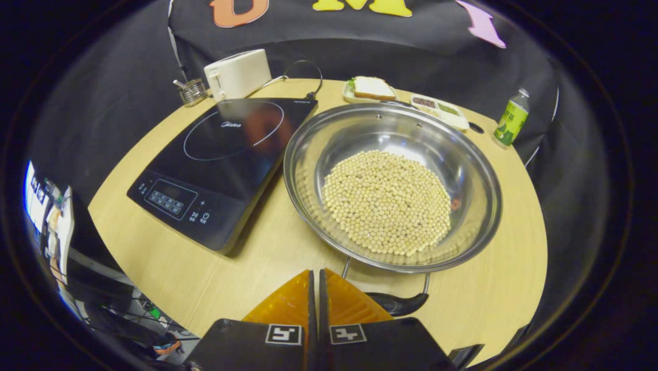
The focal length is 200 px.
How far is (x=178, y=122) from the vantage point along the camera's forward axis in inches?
17.03

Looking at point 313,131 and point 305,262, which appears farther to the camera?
point 313,131

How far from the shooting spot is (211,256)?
206 millimetres

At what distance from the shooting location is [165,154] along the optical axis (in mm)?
255

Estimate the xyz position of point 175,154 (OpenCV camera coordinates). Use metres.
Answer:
(-0.260, -0.067, 0.256)

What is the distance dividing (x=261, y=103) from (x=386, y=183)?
31.2 centimetres

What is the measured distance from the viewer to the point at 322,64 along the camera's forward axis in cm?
63.2

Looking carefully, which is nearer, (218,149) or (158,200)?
(158,200)

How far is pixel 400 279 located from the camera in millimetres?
196

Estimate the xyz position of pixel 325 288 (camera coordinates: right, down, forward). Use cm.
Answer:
(-0.1, 7.5, 11.0)

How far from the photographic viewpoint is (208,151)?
26.2 centimetres

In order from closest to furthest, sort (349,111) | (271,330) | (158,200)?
1. (271,330)
2. (158,200)
3. (349,111)

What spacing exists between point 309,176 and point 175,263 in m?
0.241

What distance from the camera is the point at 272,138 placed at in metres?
0.287

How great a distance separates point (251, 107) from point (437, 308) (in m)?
0.500

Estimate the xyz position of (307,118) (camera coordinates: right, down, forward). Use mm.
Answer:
(-38, -139, 339)

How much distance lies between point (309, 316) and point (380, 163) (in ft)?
0.869

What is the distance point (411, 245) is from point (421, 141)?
0.202 metres

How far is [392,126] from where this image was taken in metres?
0.313

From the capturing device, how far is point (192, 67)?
1.845 feet

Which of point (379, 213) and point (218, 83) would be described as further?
point (218, 83)

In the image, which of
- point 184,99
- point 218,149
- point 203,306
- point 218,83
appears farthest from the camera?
point 184,99

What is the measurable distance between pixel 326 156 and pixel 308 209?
120mm
